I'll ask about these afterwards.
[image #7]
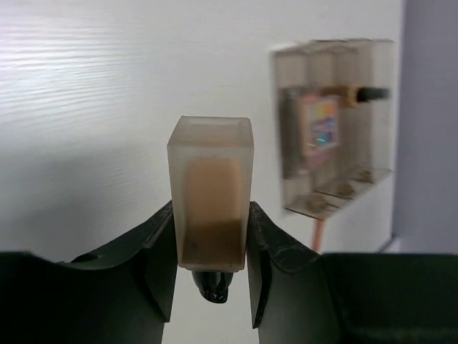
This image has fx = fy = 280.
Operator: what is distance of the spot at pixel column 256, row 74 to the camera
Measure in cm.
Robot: 35.4
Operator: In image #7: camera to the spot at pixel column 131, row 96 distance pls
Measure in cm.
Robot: 25.7
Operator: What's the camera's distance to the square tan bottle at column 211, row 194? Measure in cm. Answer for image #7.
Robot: 10.9
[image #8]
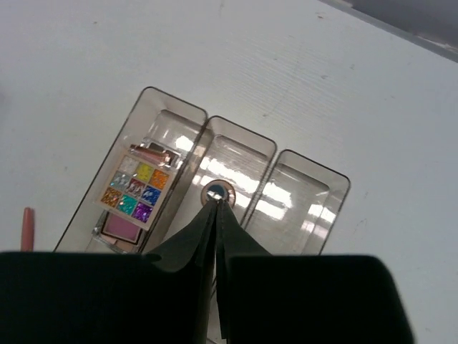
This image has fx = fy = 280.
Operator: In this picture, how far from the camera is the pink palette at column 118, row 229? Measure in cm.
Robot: 29.9
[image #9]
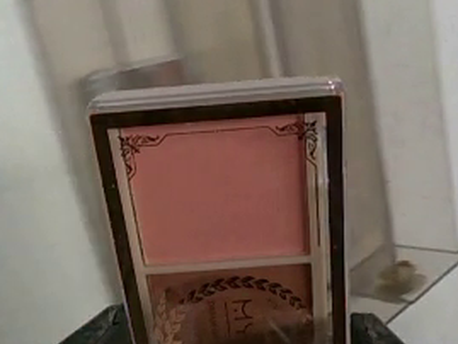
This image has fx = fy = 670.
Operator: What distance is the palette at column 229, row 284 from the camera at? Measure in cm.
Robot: 13.7
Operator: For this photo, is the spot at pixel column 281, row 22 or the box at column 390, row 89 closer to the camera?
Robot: spot at pixel column 281, row 22
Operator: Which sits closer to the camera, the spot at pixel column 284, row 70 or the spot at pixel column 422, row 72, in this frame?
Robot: spot at pixel column 284, row 70
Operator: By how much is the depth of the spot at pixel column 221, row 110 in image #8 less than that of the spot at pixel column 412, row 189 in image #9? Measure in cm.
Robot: 16.6
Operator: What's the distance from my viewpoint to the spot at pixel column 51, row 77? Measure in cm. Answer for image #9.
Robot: 30.7
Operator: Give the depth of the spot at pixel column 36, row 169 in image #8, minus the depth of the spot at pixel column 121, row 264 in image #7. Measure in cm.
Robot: 28.6
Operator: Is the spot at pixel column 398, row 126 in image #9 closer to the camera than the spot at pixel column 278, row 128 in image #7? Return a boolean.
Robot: false
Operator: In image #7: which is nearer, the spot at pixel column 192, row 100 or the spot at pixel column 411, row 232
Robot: spot at pixel column 192, row 100
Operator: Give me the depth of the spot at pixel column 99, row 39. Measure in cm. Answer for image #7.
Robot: 23.2
